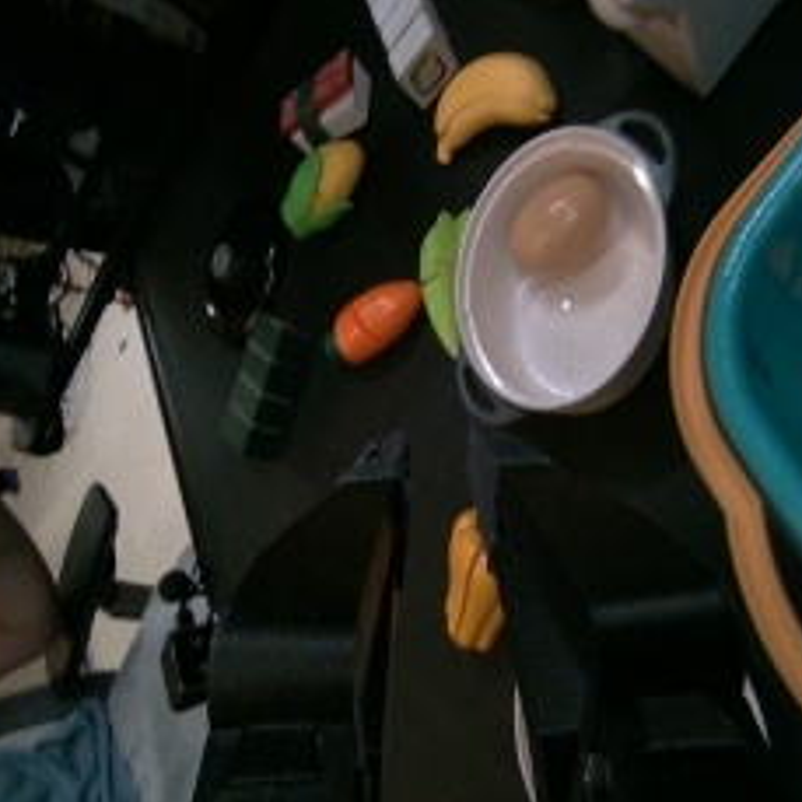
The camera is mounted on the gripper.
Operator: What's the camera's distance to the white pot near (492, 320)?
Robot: Around 34 centimetres
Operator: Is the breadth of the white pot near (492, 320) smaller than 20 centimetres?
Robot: Yes
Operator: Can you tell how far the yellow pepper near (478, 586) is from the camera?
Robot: Around 33 centimetres
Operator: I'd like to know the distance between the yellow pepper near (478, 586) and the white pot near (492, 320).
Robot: Around 12 centimetres
